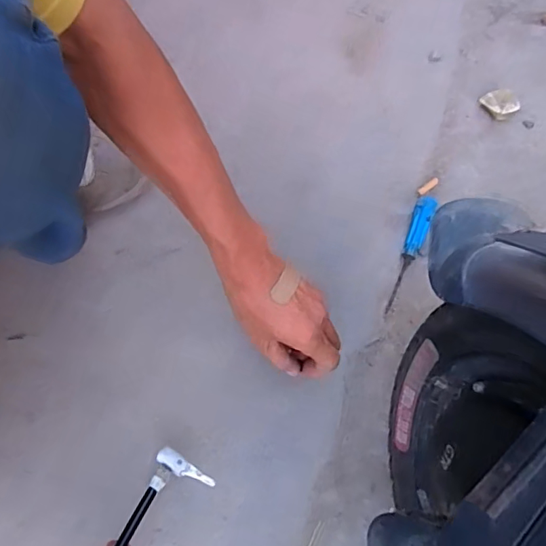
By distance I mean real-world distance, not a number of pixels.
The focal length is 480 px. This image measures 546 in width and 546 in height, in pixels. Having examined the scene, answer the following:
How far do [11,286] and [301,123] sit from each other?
1.335 feet

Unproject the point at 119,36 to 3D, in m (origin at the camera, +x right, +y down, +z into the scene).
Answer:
(-0.113, -0.174, 0.334)

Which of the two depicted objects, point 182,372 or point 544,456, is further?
point 182,372

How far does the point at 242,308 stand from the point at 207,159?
141 mm

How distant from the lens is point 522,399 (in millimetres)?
347

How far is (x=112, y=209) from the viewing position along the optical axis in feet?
1.781

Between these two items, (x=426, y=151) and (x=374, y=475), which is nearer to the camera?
(x=374, y=475)

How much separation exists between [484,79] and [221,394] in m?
0.530

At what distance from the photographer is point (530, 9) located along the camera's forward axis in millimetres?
672

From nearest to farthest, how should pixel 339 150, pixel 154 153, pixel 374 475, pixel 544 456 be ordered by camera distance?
pixel 544 456 < pixel 154 153 < pixel 374 475 < pixel 339 150

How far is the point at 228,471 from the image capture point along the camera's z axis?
0.530 meters

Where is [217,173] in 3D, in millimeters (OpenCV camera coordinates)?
(-50, -89, 413)

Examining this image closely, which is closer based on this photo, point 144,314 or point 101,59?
point 101,59

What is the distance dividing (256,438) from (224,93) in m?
0.434

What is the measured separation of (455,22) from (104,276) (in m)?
0.576

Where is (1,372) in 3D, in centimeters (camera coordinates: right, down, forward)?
(-30.7, 11.0, 53.1)

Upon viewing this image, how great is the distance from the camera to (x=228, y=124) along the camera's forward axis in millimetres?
614

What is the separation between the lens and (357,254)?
579 mm

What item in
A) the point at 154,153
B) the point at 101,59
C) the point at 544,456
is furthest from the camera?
the point at 154,153

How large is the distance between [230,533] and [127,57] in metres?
0.464

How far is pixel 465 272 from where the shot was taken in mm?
336

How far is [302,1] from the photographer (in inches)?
25.75

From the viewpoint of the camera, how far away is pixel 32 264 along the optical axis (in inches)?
21.64
